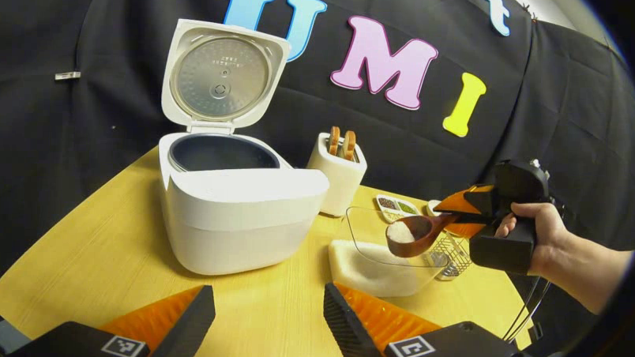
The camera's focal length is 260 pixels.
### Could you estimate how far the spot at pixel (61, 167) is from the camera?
~52.3 centimeters.

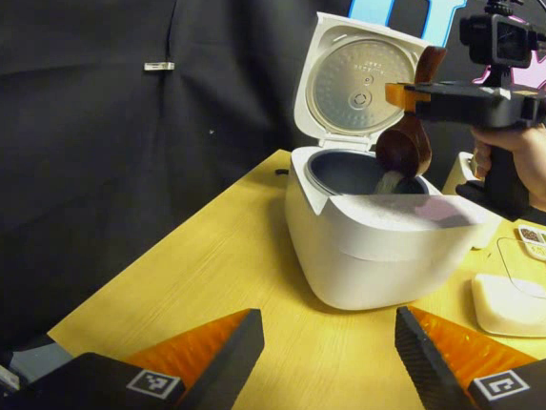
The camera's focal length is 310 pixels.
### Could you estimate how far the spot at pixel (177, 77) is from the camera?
~80.5 centimeters.

